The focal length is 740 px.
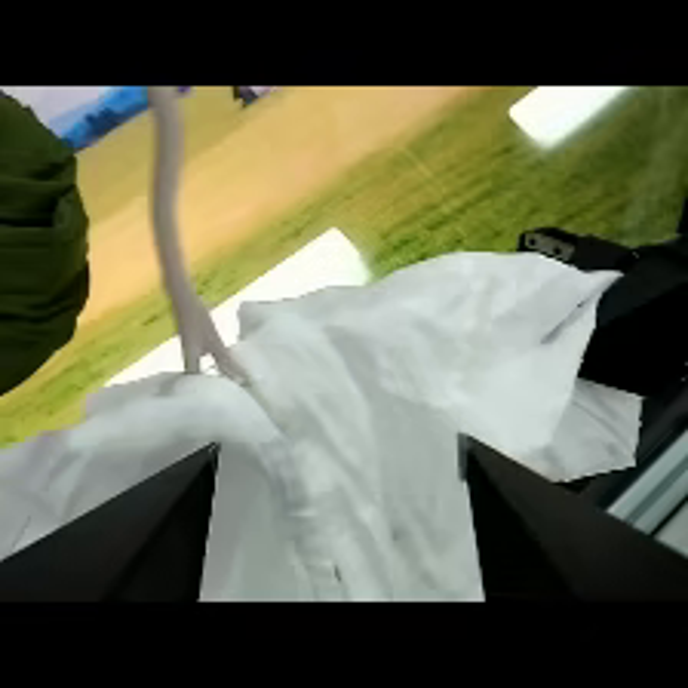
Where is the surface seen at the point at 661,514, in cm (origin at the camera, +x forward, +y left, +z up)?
(63.2, -29.2, -13.7)

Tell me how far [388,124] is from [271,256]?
18.9 cm

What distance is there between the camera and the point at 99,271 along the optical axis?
0.68m

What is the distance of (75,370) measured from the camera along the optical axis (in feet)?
2.13

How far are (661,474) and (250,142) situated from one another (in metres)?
0.49

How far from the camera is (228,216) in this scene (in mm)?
696

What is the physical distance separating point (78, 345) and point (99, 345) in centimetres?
1.9

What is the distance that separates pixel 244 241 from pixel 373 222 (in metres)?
0.12

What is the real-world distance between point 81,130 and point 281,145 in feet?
0.63

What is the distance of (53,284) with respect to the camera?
0.60m

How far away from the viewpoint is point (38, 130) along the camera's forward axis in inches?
27.51

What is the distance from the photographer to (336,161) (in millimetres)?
721

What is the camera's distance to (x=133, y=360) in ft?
2.14

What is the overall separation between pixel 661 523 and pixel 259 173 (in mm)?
482

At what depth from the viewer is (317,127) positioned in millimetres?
731

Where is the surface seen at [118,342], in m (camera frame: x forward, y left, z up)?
(0.656, 0.180, 0.012)

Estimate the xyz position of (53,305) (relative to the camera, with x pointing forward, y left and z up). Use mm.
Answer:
(601, 218, 41)

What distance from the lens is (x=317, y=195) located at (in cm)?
70.8
